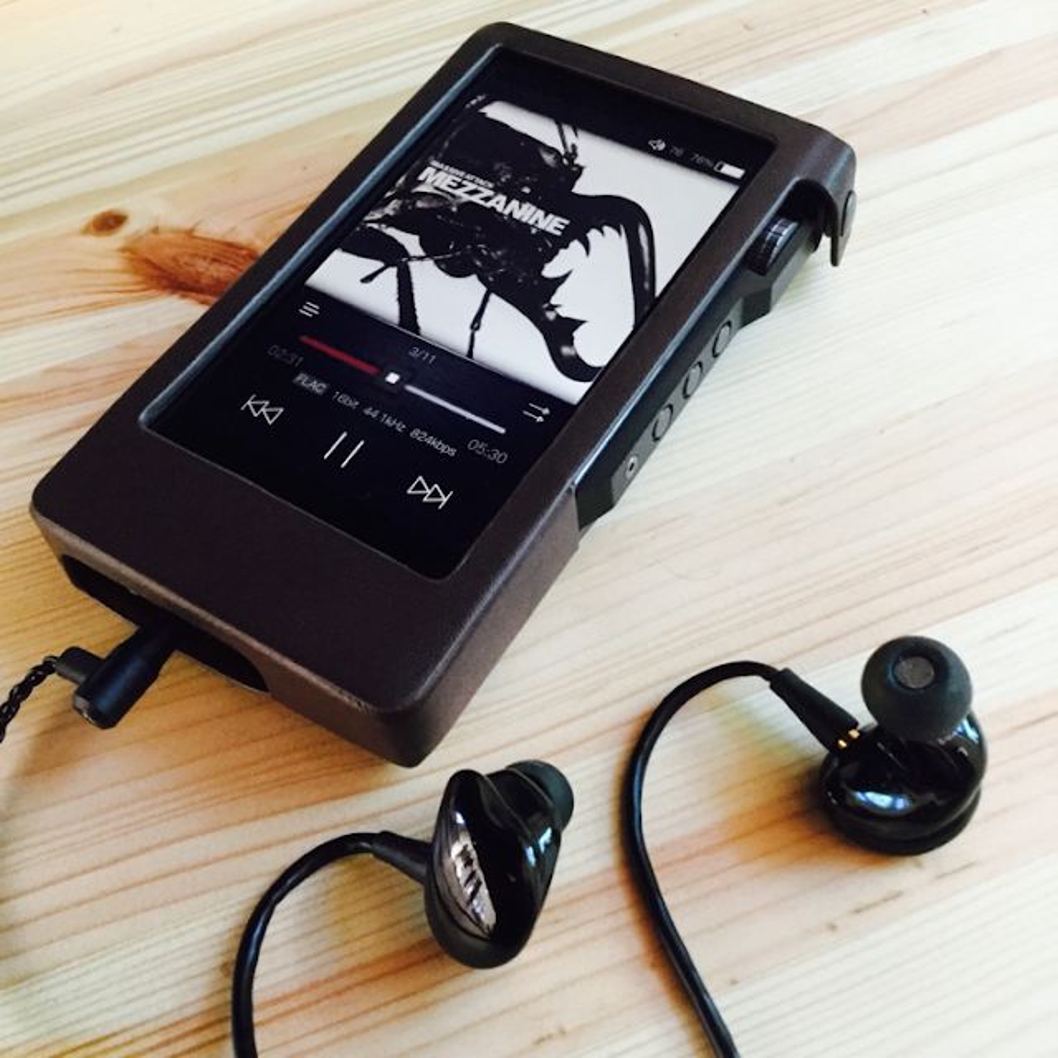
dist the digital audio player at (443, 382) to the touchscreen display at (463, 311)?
Roughly 0.013 meters

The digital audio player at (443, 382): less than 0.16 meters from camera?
No

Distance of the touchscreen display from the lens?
Roughly 0.336 meters

